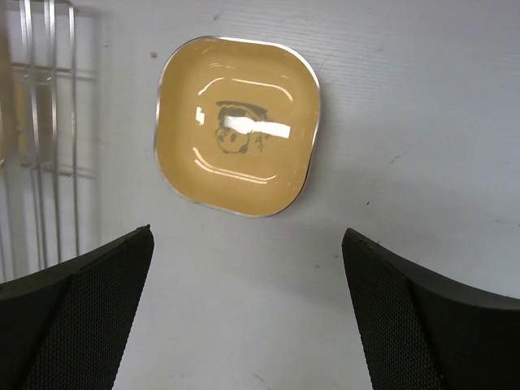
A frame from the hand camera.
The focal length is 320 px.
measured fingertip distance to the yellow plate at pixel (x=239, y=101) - 18.4 cm
